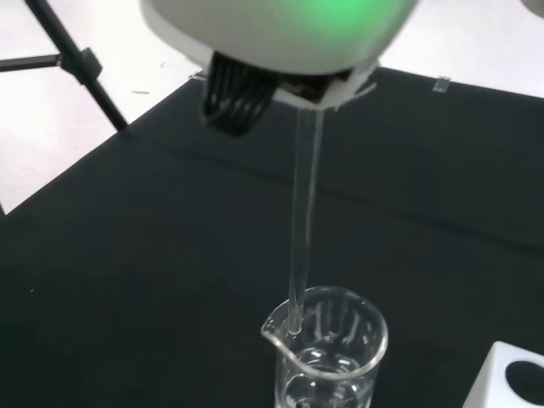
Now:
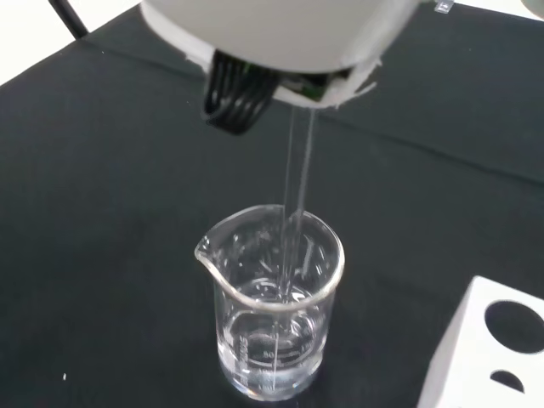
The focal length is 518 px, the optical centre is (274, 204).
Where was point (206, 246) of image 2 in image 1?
[270, 324]
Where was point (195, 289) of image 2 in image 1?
[250, 357]
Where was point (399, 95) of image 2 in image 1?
[407, 171]
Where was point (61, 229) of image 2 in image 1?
[128, 307]
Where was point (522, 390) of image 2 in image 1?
out of view
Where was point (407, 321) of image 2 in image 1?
[436, 379]
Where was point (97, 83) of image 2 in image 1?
[142, 171]
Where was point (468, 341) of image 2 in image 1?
[495, 396]
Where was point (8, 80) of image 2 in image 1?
[63, 171]
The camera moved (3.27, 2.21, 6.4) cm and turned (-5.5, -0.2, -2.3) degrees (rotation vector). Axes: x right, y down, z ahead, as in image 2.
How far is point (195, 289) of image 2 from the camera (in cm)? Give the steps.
Same point in image 1: (250, 357)
Lens distortion: small
Corrected for the turn = (250, 357) rotated by (5.5, 0.2, 2.3) degrees = (247, 303)
Parallax in x = 247 − 195 = 52 px
Pixels from centre = 247 − 274 = -27 px
Depth = (focal length × move right − pixels from centre × move ahead) ÷ parallax = (518 × 3.27 − (-27) × 6.4) ÷ 52 = (1693.86 − (-172.8)) ÷ 52 = 1866.66 ÷ 52 = 35.9 cm
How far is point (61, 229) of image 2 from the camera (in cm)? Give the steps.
Same point in image 1: (128, 307)
Lens distortion: small
Corrected for the turn = (128, 307) rotated by (5.5, 0.2, 2.3) degrees = (129, 250)
Parallax in x = 129 − 61 = 68 px
Pixels from centre = 129 − 274 = -145 px
Depth = (focal length × move right − pixels from centre × move ahead) ÷ parallax = (518 × 3.27 − (-145) × 6.4) ÷ 68 = (1693.86 − (-928)) ÷ 68 = 2621.86 ÷ 68 = 38.6 cm
